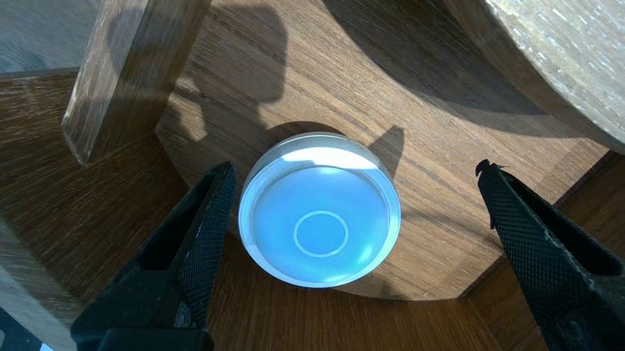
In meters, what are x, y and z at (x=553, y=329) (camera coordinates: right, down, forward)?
(0.057, 0.037, 0.074)

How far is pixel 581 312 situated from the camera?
0.07 m

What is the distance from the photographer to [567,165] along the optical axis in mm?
198

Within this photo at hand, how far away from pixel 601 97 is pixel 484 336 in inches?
7.35

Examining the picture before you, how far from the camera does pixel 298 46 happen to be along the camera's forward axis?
0.552ft

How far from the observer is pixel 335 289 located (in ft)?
0.77

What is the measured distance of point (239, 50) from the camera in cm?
16.9

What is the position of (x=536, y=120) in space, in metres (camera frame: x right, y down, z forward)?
(0.133, -0.033, 0.187)

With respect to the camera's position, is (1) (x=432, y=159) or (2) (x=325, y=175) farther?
(1) (x=432, y=159)

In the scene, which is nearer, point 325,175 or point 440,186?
point 325,175

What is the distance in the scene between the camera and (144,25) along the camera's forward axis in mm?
109

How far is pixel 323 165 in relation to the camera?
0.446 feet

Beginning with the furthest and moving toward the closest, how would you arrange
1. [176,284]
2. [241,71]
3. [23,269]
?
[241,71] > [23,269] > [176,284]

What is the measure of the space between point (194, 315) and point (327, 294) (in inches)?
6.29

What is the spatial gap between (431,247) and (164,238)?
0.19 m

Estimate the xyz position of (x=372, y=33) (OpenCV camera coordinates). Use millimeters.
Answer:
(31, -76, 166)

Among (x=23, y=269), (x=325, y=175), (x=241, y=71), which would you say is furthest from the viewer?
(x=241, y=71)

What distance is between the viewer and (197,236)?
8.0cm

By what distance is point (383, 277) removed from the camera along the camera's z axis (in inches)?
9.11

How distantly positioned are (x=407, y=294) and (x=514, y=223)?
0.17m

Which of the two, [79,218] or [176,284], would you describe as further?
[79,218]

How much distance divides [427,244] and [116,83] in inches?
8.02

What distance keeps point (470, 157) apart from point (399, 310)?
0.401ft
